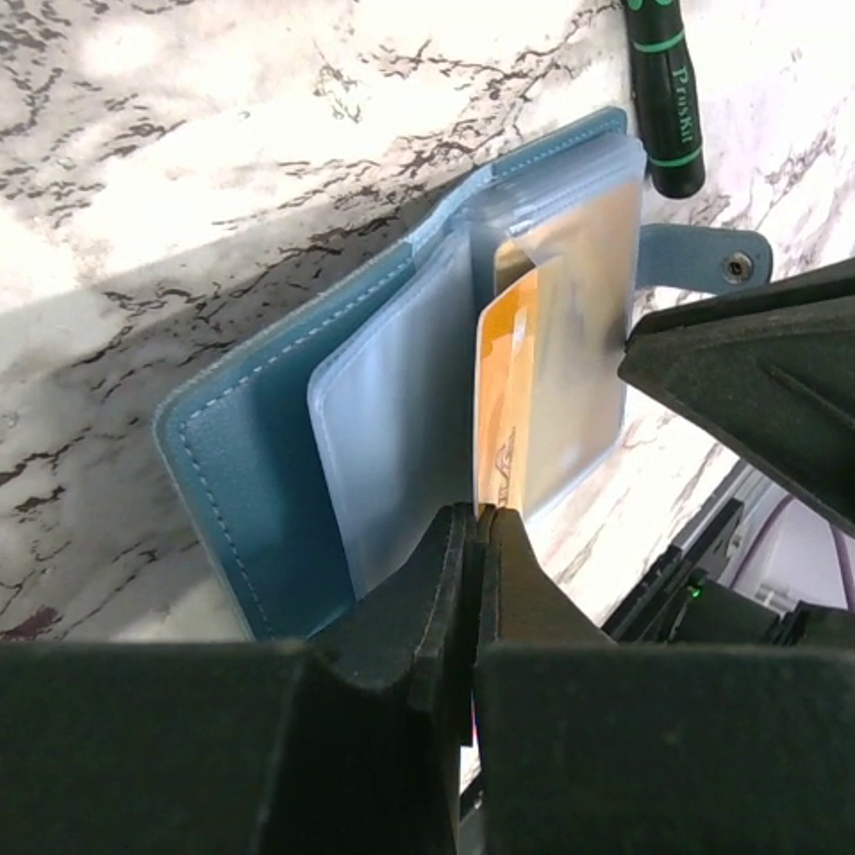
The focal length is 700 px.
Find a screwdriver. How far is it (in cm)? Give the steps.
Location: (655, 33)
Edges: (633, 100), (695, 93)
Apparent span = sqrt((695 - 633)**2 + (100 - 93)**2) = 62 px
Actual span ~ 1.7 cm
Distance = focal length * actual span / apparent span = 700 * 1.7 / 62 = 19.2 cm
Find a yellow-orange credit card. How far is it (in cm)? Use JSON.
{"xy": [509, 323], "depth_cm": 14.3}
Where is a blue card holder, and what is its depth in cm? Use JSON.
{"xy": [234, 427], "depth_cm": 10.8}
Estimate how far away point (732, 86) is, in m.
0.252
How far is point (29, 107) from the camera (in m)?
0.087
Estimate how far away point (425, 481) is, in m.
0.148
